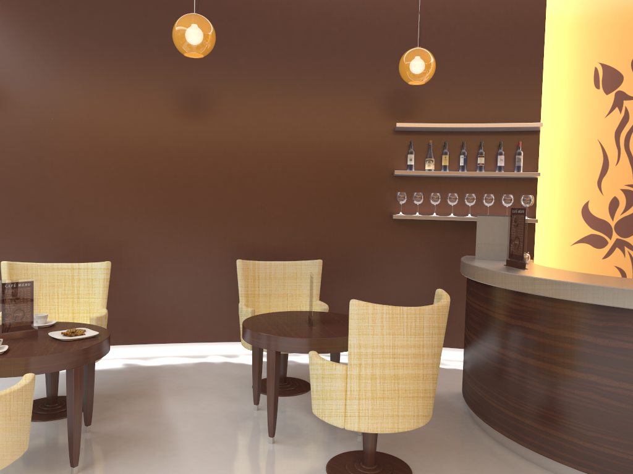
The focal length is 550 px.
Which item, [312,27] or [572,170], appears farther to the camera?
[572,170]

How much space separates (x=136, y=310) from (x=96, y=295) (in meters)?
1.19

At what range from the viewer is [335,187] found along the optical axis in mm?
5459

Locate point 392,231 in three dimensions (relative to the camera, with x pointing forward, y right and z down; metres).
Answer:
(5.47, 0.76, -0.06)

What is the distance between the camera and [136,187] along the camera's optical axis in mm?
5150

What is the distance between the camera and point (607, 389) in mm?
2818

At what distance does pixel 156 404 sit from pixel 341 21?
3.87 metres

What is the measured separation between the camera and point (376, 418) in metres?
2.69

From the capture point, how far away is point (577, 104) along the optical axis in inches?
225

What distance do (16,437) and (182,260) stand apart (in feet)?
10.1

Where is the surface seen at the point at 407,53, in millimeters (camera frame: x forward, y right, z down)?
(4401, 732, -1476)

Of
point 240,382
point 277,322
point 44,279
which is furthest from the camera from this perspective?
point 240,382

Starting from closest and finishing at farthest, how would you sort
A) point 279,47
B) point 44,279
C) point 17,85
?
point 44,279 < point 17,85 < point 279,47

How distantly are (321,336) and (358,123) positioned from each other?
2751 mm

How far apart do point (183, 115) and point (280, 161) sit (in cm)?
102

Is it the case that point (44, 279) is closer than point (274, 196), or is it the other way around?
point (44, 279)

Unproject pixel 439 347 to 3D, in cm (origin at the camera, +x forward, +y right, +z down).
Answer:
(283, 64, 57)

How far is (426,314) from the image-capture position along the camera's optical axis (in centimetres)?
268

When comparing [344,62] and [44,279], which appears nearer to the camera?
[44,279]

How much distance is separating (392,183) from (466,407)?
7.52 feet

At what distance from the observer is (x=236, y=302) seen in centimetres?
542

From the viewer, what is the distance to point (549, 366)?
3.06m

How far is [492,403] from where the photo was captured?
11.4 feet
